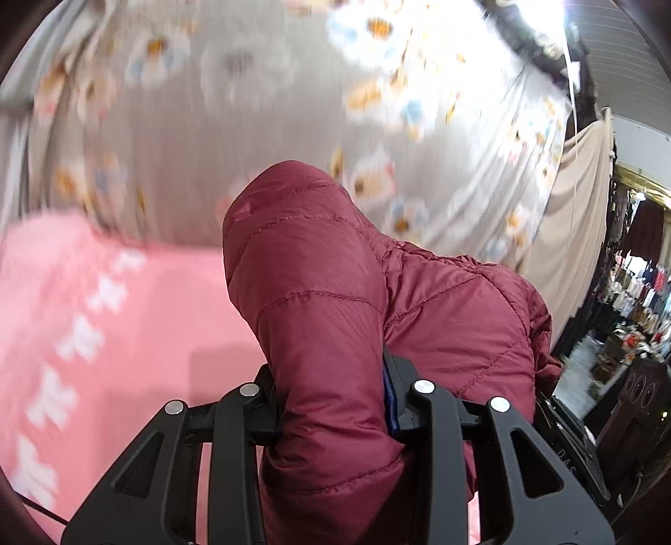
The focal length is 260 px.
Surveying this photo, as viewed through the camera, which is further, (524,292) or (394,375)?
(524,292)

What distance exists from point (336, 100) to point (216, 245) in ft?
1.615

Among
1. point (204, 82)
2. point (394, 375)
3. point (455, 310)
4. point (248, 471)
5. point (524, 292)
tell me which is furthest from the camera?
point (204, 82)

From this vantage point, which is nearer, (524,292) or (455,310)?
(455,310)

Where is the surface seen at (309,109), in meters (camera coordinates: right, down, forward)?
(-0.059, -0.371, 0.507)

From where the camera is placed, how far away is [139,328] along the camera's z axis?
0.397 m

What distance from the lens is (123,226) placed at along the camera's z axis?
534 millimetres

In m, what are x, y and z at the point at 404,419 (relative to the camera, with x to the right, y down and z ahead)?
(0.020, 0.043, 0.065)

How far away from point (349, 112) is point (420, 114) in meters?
0.217

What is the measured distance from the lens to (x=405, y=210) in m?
0.770

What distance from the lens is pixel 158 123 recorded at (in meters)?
0.414

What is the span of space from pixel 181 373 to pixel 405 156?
742 millimetres

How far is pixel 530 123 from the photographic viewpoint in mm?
664

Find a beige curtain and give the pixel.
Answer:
(582, 201)

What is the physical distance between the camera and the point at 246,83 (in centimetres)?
42.7

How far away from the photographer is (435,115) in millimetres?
606

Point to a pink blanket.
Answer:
(105,317)

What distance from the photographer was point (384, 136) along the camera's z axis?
60.8cm

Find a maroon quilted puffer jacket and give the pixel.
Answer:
(327, 294)

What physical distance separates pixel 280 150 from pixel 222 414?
0.591m
